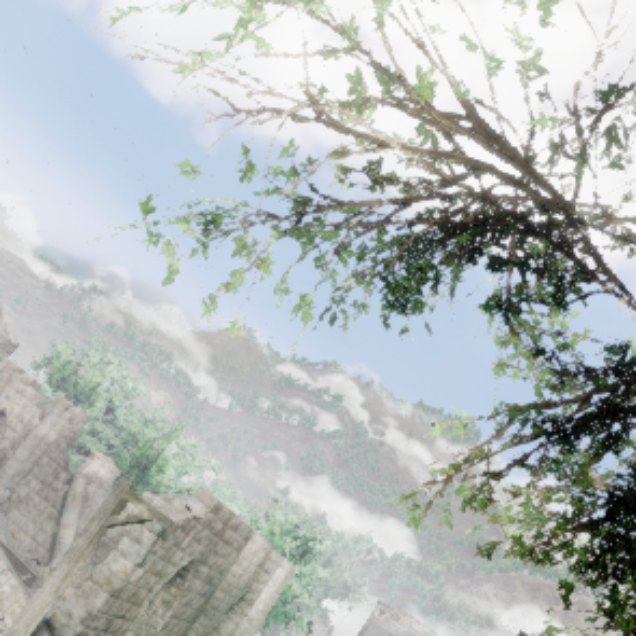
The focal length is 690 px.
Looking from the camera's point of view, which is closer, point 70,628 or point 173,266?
point 173,266

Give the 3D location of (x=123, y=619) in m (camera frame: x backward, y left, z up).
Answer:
(-18.64, 5.53, -8.54)

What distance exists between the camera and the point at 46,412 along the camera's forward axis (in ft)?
93.8

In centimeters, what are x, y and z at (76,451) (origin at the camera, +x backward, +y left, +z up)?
(-3898, 1436, -797)

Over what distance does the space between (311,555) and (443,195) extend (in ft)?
113

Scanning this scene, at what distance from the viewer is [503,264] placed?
8.50 feet

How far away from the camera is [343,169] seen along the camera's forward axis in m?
2.51

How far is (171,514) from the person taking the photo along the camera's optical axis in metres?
19.0

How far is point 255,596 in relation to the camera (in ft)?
91.6

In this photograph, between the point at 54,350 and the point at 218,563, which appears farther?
the point at 54,350

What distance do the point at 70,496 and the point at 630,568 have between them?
2603 centimetres

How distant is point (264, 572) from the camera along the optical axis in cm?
2754

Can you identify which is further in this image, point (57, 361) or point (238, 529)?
point (57, 361)

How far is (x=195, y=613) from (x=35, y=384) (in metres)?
13.2

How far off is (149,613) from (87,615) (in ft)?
14.1

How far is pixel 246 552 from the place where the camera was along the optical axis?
962 inches

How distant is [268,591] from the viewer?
2845cm

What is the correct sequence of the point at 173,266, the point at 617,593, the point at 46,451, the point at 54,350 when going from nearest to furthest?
the point at 173,266 < the point at 617,593 < the point at 46,451 < the point at 54,350

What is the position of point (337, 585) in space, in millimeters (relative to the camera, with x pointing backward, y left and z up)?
(-78464, -1757, -30733)

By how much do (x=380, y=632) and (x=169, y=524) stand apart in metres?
71.6

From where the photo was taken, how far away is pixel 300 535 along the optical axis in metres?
36.3

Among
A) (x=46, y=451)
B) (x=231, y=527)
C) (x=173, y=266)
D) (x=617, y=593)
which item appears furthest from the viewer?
(x=46, y=451)

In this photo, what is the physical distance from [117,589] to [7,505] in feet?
39.8
